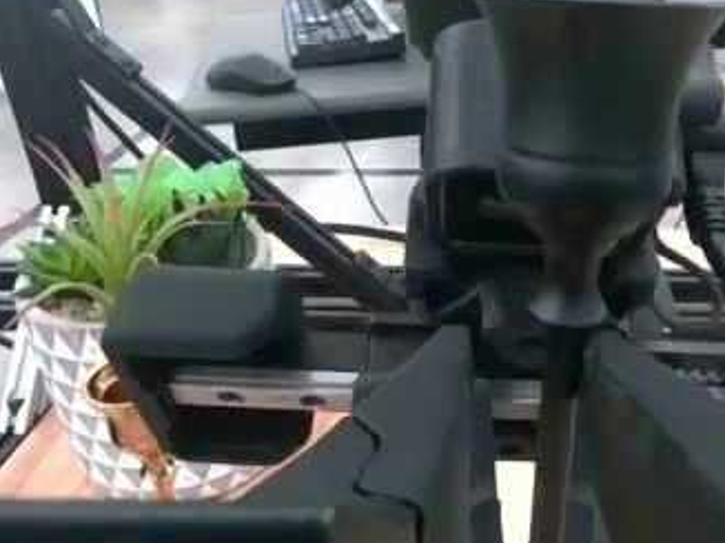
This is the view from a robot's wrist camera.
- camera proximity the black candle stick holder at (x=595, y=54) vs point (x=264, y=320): The black candle stick holder at (x=595, y=54).
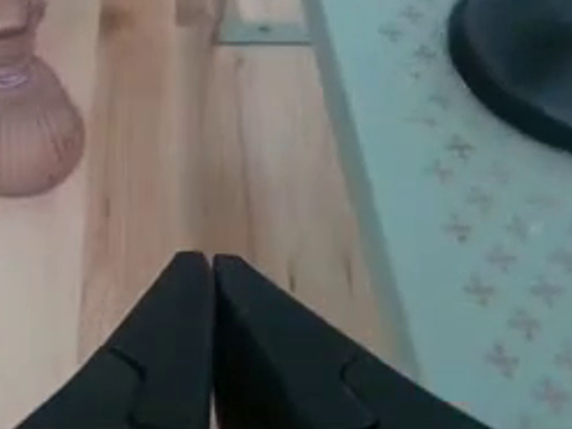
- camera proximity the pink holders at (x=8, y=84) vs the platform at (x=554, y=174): The platform.
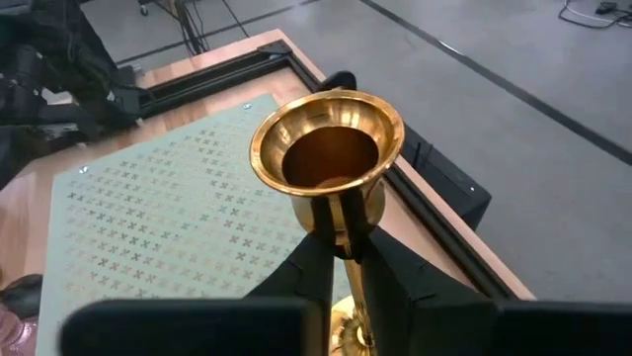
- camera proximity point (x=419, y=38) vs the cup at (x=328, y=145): The cup at (x=328, y=145).
